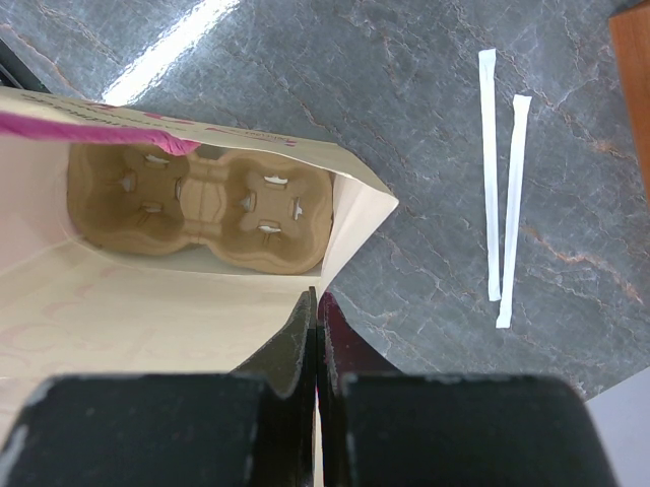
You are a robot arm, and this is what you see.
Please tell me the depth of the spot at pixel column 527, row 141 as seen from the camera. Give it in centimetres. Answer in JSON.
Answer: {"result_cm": 36.5}
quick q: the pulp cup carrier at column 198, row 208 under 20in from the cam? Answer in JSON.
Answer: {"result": true}
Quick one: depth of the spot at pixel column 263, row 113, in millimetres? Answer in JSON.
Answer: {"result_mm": 350}
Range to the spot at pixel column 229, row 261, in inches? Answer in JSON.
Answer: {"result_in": 13.6}
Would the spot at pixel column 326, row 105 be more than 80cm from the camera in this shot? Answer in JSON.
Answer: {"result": false}
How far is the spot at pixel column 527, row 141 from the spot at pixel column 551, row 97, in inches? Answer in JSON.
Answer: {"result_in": 1.6}
